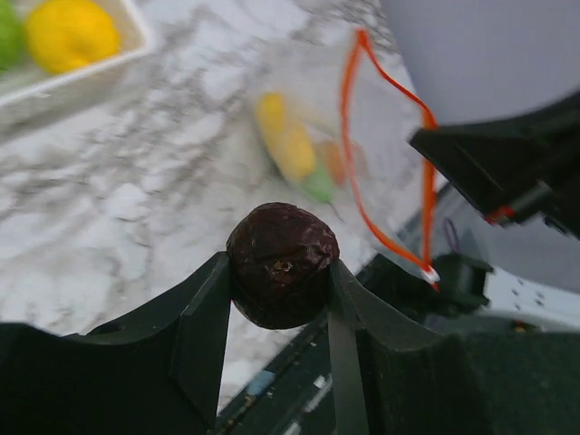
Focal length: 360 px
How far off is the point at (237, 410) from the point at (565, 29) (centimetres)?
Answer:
~71.1 cm
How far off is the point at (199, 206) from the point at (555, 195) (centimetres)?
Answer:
~33.8 cm
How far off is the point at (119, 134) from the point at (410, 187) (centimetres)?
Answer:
~49.0 cm
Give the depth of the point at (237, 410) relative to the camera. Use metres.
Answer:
~0.425 m
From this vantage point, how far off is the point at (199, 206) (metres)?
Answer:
~0.416 m
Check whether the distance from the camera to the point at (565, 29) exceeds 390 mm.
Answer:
Yes
